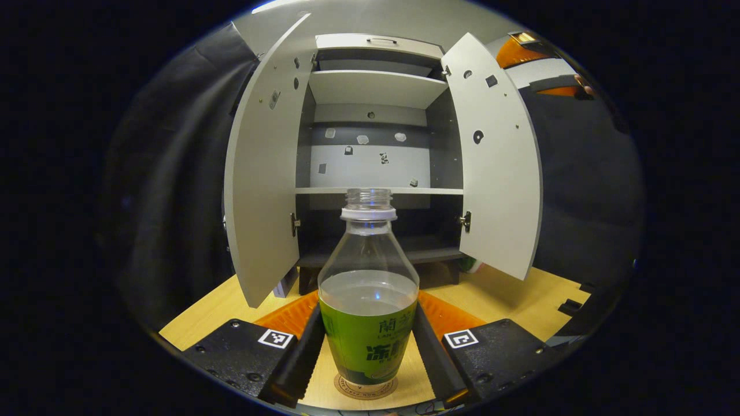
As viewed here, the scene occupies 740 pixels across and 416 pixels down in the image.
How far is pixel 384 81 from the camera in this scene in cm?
48.5

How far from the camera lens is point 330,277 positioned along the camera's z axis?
98 millimetres

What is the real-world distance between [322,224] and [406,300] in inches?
24.53

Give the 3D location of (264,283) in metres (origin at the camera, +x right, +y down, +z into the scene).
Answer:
(-0.168, 0.133, 0.239)

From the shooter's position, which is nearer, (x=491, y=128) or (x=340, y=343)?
(x=340, y=343)

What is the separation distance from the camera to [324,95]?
1.869 ft

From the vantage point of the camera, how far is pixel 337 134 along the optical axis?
66.5 cm

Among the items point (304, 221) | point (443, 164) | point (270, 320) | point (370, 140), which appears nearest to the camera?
point (270, 320)

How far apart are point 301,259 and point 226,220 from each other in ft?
0.98

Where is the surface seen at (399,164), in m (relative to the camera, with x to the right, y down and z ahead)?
(0.117, -0.206, 0.707)

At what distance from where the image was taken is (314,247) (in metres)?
0.54

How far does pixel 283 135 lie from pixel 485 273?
753mm

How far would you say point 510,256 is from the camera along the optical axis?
0.29m

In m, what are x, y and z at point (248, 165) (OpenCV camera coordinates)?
(-0.166, -0.070, 0.206)

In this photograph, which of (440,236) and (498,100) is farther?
(440,236)

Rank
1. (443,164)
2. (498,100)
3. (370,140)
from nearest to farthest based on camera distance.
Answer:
(498,100)
(443,164)
(370,140)

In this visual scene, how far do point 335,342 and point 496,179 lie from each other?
0.43 m

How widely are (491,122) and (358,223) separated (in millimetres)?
427

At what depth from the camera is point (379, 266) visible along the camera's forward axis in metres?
0.10

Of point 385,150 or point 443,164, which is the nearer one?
point 443,164

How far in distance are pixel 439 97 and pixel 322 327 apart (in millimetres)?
788

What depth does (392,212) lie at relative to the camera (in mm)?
105

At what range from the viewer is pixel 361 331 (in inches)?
3.17
